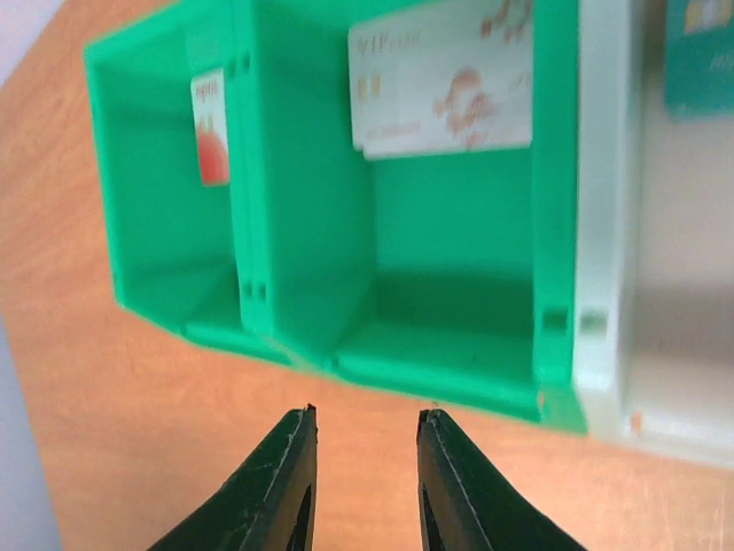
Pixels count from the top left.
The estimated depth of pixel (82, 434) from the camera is 507 mm.
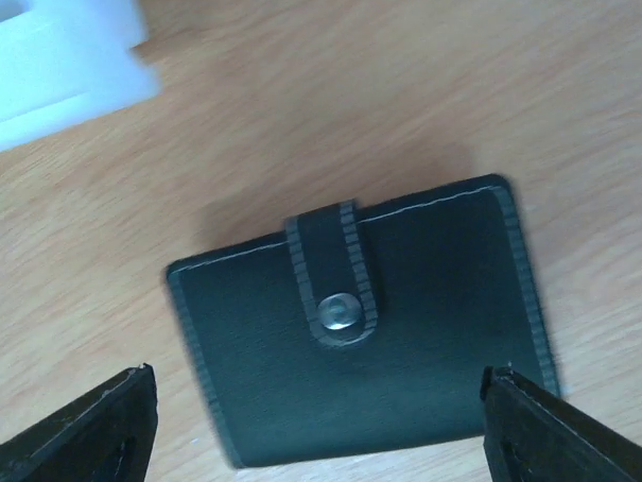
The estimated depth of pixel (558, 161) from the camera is 123 mm.
